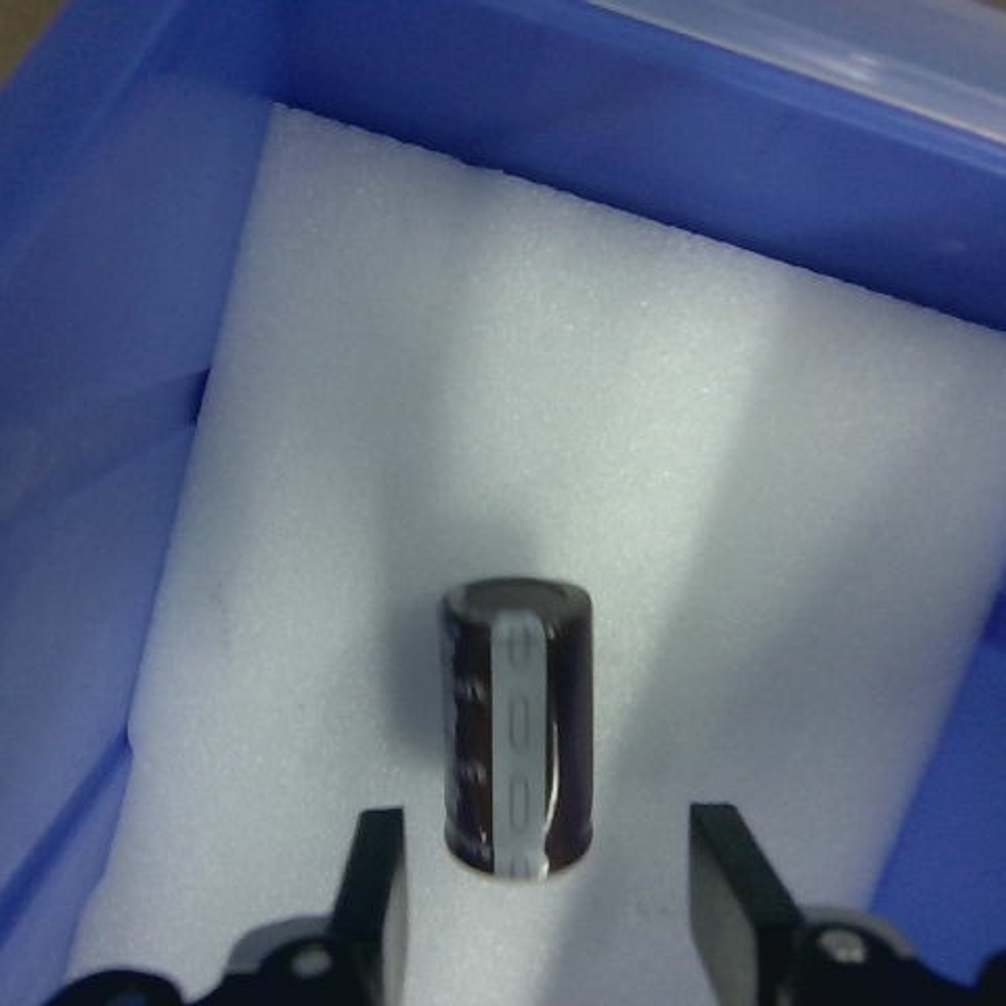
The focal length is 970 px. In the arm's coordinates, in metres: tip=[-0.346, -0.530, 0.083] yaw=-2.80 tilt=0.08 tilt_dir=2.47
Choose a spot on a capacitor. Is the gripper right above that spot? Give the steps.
Capacitor: pixel (514, 633)
Spot straight below the gripper: (528, 770)
Error right in the image: about -0.003 m
Error up in the image: about 0.029 m
Image right, in the arm's axes = (cos(yaw), sin(yaw)) = (cos(-2.80), sin(-2.80)) = (-0.942, -0.335)
Image up, in the arm's axes = (-sin(yaw), cos(yaw)) = (0.335, -0.942)
Move = error right * image right + error up * image up = -0.003 * (-0.942, -0.335) + 0.029 * (0.335, -0.942) = (0.013, -0.026) m
New position = tip + move = (-0.346, -0.530) + (0.013, -0.026) = (-0.333, -0.556) m
Length of the move = sqrt(0.013^2 + (-0.026)^2) = 0.029 m
Lined up (within 0.02 m)? 0.029 >= 0.02, so no
